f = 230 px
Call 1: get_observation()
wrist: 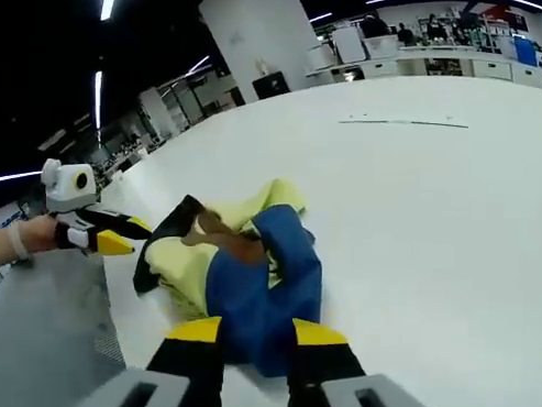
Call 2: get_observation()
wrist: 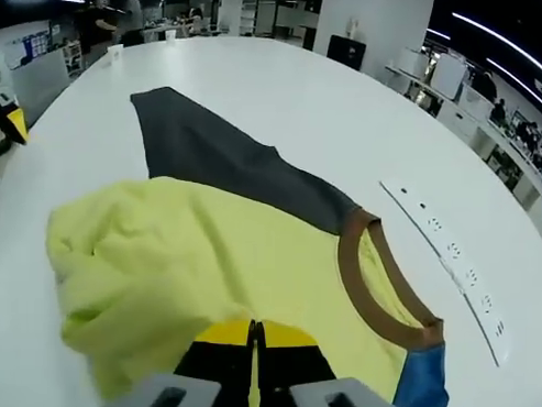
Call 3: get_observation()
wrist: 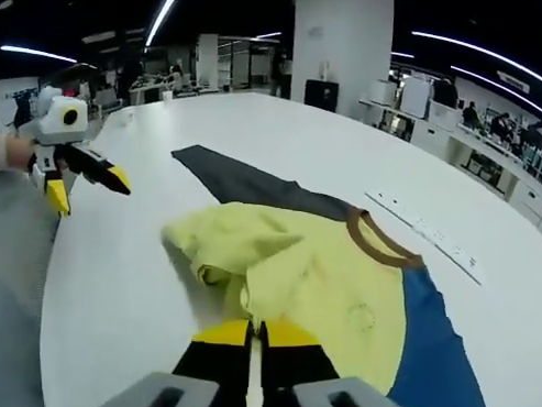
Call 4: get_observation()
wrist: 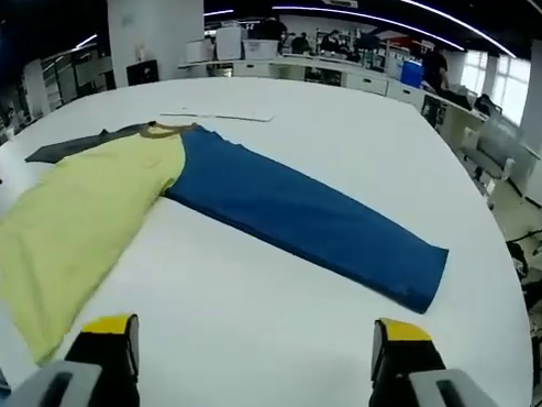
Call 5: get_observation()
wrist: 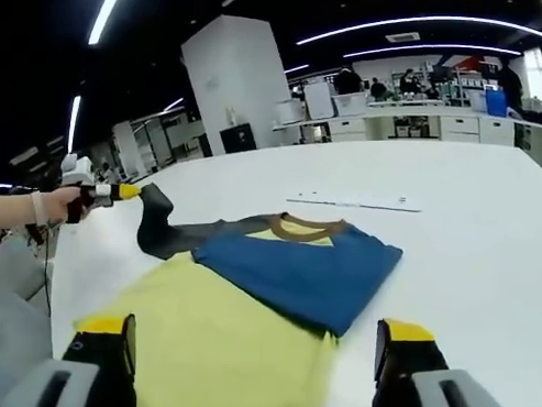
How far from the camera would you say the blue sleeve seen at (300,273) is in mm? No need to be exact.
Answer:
275 millimetres
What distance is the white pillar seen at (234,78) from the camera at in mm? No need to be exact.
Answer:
2612 millimetres
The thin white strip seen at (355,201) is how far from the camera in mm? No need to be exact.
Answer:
433 millimetres
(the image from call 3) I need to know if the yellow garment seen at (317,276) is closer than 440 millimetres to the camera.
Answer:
Yes
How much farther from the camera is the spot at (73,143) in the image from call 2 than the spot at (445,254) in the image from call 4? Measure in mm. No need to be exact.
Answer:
67 millimetres
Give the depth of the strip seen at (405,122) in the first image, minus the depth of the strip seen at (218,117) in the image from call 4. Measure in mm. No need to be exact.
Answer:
-91 millimetres
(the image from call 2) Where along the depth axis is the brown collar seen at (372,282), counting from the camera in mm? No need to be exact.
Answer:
168 millimetres
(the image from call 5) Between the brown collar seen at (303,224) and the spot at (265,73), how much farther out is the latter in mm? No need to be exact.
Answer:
2503 millimetres
